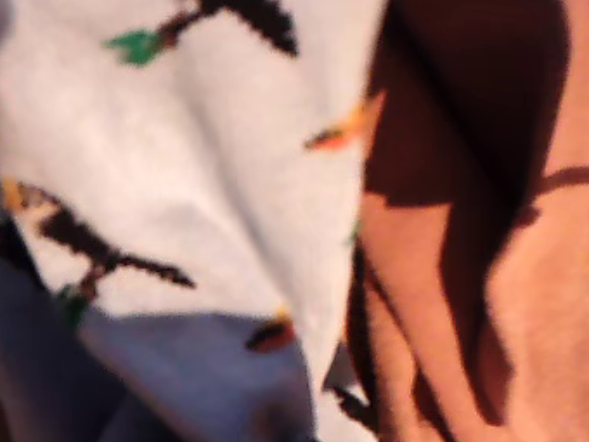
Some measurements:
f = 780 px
1. Would you say pixel <267, 295> lies more than 4.7 cm from where the camera is?
yes
2. If I'm looking through this camera, how far away is pixel <239, 297> in cm?
10.2
3. 20 cm: is pixel <262, 149> farther than that from the camera?
no
4. Tell me the distance between pixel <134, 219> and pixel <484, 422>. (in cm)
10.8
5. How far is pixel <239, 297> located from pixel <130, 312> in cm?
1.4
6. Tell me if pixel <134, 219> is beyond 5 cm from the camera.
yes
